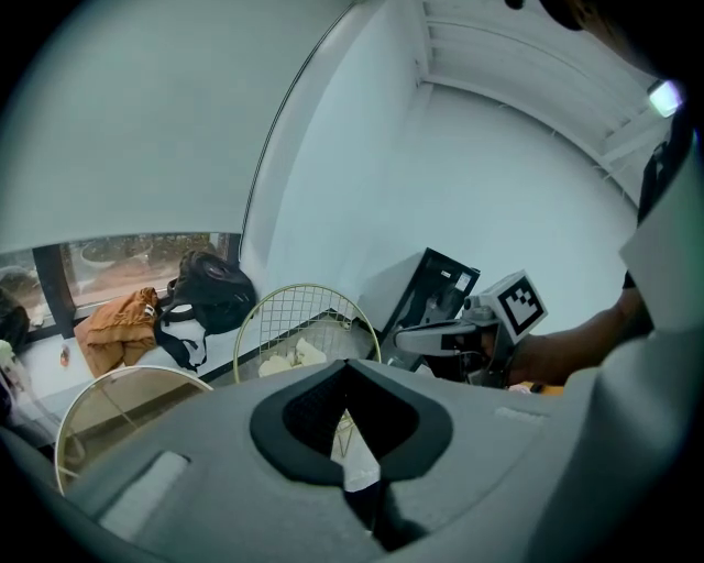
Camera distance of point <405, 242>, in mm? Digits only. 1425
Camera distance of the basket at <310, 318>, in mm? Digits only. 1454
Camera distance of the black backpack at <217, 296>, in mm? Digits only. 535
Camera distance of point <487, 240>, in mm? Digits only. 1131
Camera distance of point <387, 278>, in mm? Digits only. 1538
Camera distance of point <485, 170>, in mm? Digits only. 1026
